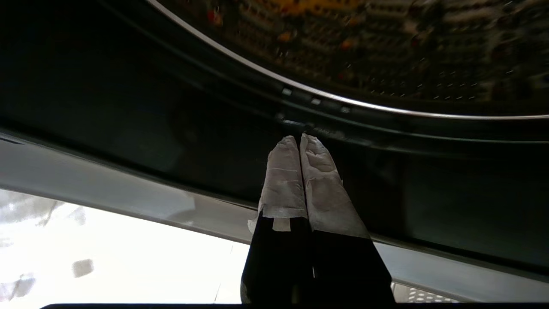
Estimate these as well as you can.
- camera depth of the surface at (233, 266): 478 mm
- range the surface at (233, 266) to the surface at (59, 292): 278 mm
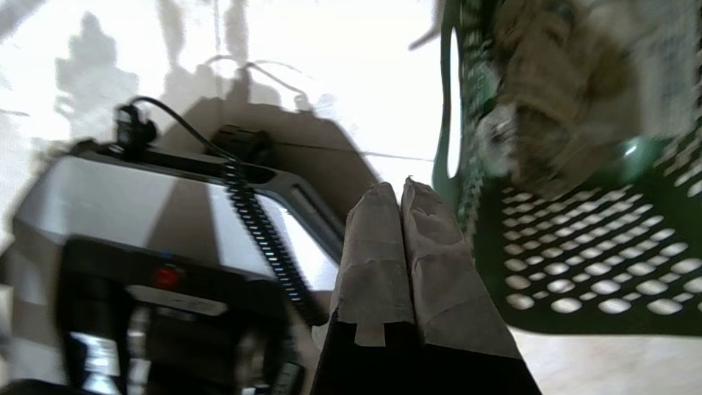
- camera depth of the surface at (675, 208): 502 mm
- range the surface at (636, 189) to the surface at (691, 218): 90 mm
